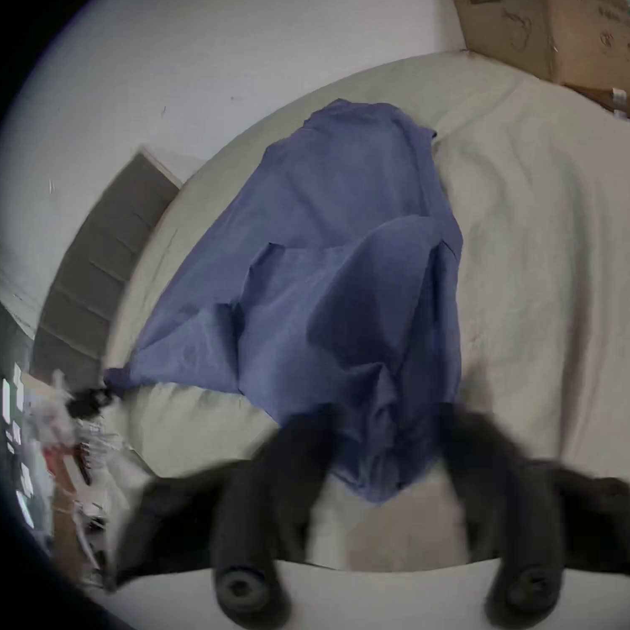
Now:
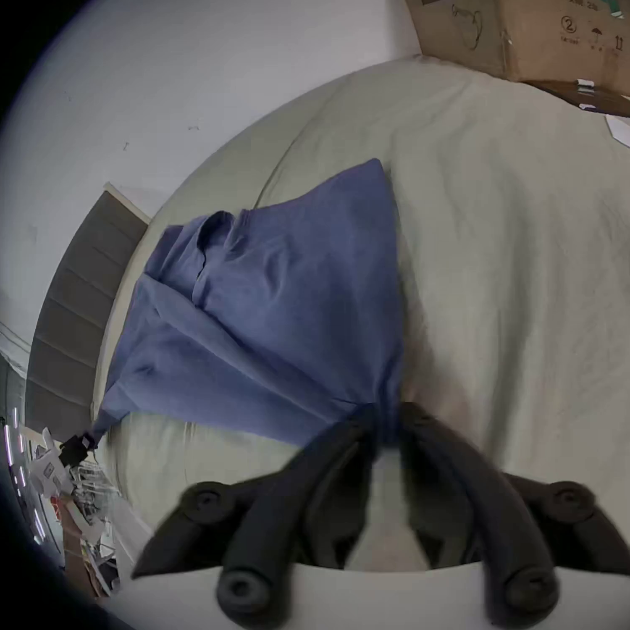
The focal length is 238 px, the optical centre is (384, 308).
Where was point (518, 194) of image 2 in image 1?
[573, 172]
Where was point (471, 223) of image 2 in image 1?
[542, 185]
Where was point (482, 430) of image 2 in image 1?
[569, 318]
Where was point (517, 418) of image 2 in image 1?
[590, 311]
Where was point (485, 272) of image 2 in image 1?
[556, 217]
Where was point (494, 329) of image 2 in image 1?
[567, 252]
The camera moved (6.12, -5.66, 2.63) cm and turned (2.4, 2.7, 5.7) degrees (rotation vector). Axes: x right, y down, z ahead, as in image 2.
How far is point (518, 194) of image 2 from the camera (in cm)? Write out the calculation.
In image 1: (573, 172)
Lens distortion: too large to triangulate
Depth by eye ≈ 14.3 cm
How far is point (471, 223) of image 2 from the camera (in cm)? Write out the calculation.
In image 1: (542, 185)
Lens distortion: too large to triangulate
Depth by eye ≈ 14.4 cm
